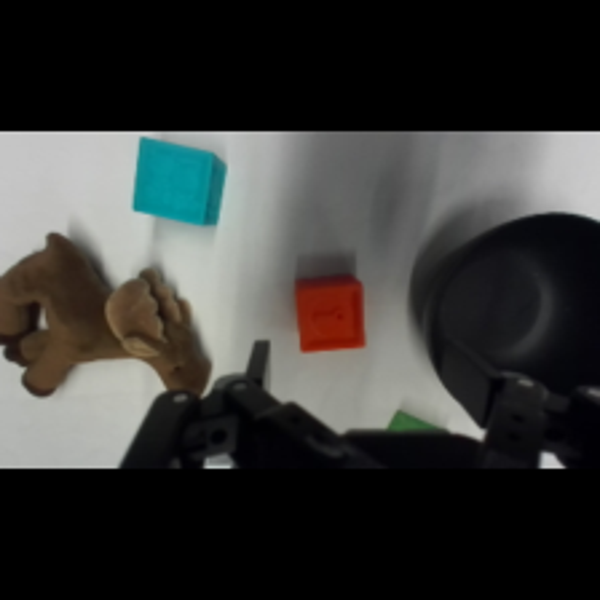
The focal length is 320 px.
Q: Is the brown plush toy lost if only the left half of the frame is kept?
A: no
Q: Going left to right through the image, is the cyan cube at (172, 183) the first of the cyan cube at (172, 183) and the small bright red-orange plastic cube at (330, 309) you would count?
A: yes
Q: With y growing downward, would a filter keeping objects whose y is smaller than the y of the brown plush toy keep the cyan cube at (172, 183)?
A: yes
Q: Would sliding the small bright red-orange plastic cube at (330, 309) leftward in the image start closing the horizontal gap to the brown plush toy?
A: yes
